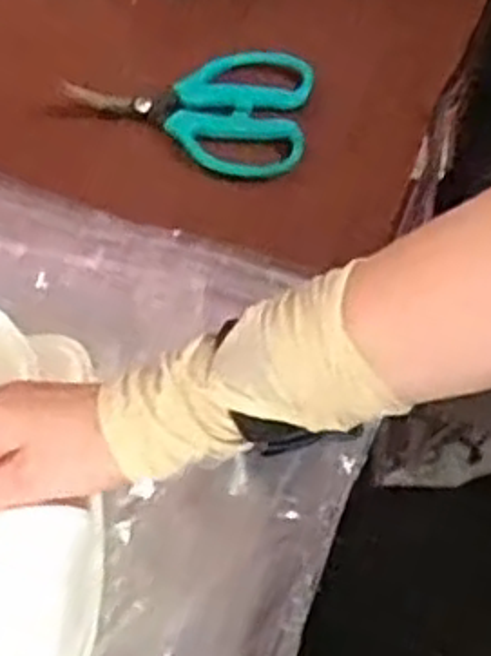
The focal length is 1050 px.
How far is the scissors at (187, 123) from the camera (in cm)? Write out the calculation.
Edges: (61, 91), (313, 91)
Physical size parallel to the image plane: about 15.6 cm
Size in pixels = 313 - 61 = 252 px
Depth = focal length * physical size / size in pixels = 1050 * 15.6 / 252 = 65.0 cm
